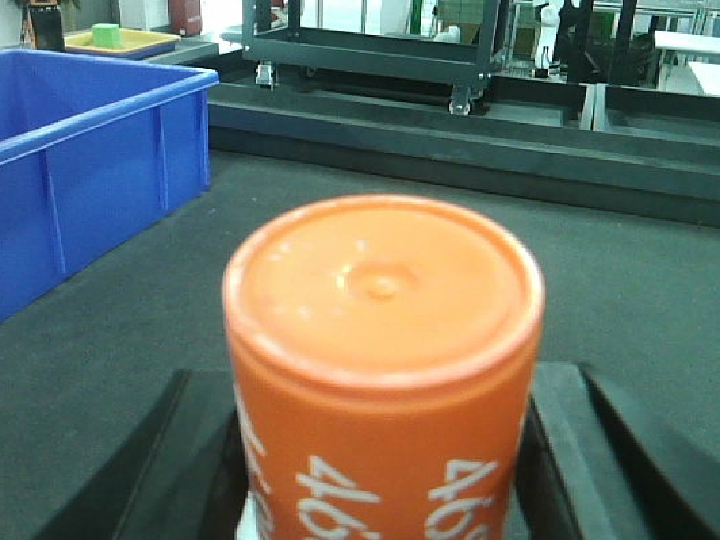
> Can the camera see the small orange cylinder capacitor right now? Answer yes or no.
Yes
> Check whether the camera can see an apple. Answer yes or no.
No
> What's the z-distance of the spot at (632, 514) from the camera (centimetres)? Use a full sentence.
The spot at (632, 514) has a depth from the camera of 8.1 centimeters.
